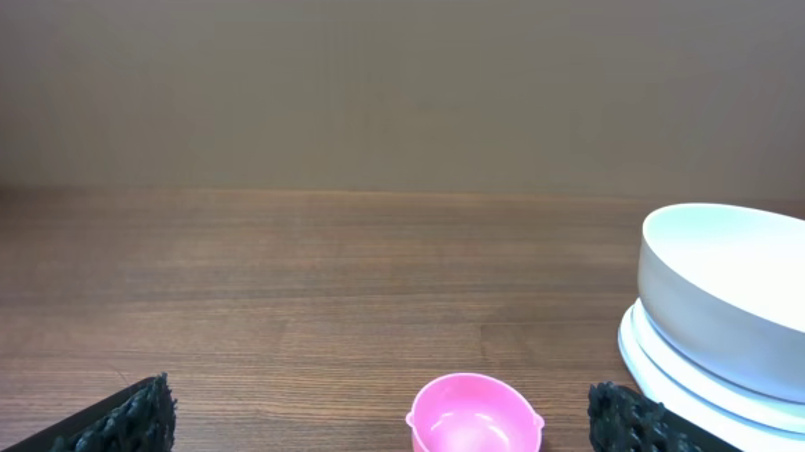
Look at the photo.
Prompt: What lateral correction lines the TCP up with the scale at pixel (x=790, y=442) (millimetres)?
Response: 235 mm to the right

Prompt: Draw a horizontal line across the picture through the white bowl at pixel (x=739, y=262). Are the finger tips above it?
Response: No

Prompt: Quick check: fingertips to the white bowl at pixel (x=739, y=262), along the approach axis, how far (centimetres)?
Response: 24.6 cm

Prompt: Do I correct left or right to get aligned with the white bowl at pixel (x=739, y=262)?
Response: Right

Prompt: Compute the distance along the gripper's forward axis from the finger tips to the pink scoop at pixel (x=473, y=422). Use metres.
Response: 0.138 m

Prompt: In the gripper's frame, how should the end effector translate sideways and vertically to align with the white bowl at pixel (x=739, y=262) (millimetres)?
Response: 278 mm to the right; 98 mm down

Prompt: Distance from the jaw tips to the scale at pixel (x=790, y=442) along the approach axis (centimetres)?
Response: 11.5 cm

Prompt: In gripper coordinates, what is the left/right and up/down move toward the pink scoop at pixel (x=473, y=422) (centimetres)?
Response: 5.1 cm to the right; 15.7 cm down

